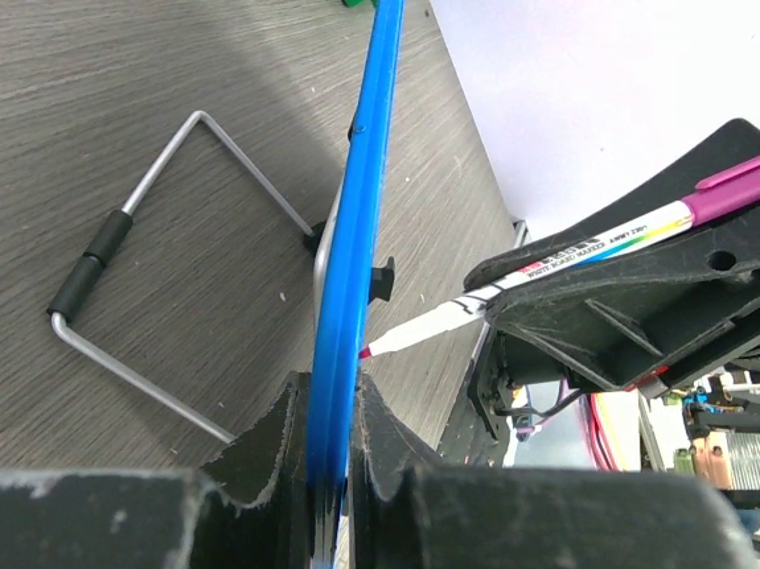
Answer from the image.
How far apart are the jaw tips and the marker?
Around 15.4 centimetres
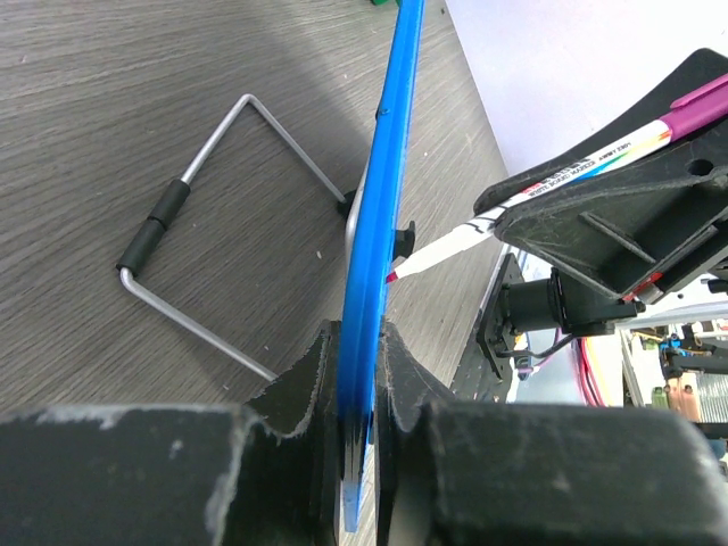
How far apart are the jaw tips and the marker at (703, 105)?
Around 16.4 centimetres
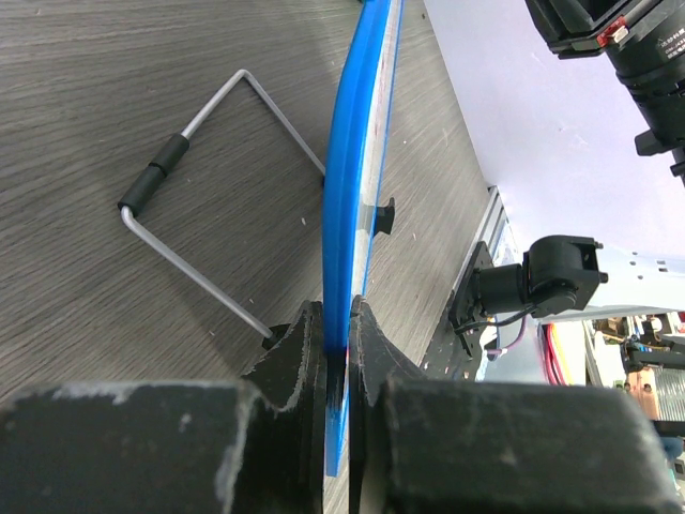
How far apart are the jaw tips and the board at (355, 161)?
Around 7.3 centimetres
